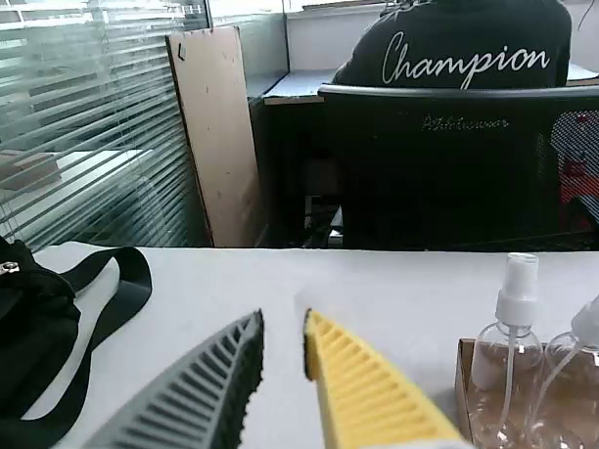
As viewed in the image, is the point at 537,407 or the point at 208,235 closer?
the point at 537,407

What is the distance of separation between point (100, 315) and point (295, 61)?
2002mm

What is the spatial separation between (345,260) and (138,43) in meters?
0.76

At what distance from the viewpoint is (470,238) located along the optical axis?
71.4cm

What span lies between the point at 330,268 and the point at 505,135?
30.1 cm

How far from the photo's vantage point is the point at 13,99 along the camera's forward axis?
0.68 meters

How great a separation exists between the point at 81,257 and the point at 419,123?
0.51 metres

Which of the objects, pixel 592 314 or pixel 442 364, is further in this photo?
pixel 442 364

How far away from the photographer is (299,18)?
215.9 cm

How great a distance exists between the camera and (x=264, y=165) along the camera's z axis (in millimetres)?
1711

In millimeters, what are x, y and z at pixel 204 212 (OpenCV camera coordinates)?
(-273, -34, 1260)

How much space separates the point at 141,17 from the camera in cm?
100.7

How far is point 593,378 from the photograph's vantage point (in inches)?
10.79

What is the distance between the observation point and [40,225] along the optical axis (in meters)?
0.74

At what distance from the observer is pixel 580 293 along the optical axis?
1.484 feet

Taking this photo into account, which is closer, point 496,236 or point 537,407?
point 537,407

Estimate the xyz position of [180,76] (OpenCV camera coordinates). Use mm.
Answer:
(-291, -361, 1084)

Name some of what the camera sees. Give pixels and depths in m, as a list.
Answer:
- office chair (454, 158): 0.639 m
- leaning board (213, 138): 1.278 m
- strap (82, 375): 0.413 m
